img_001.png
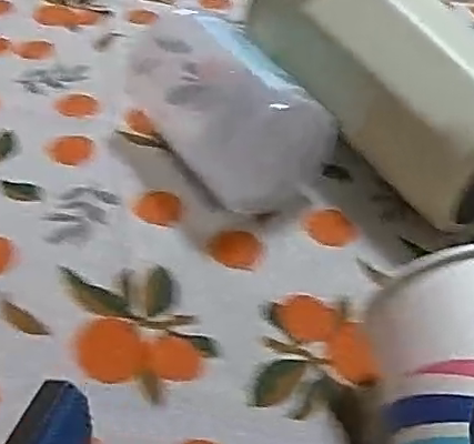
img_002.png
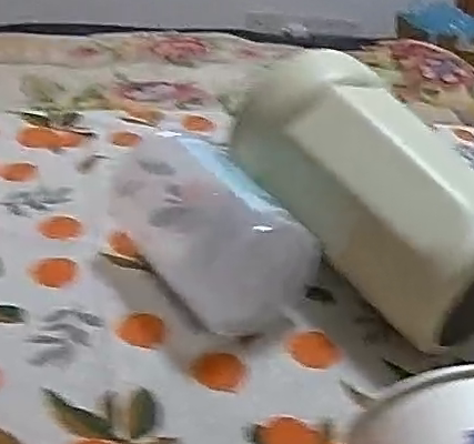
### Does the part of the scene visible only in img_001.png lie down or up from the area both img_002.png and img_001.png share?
down

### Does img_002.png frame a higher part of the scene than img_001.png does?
yes

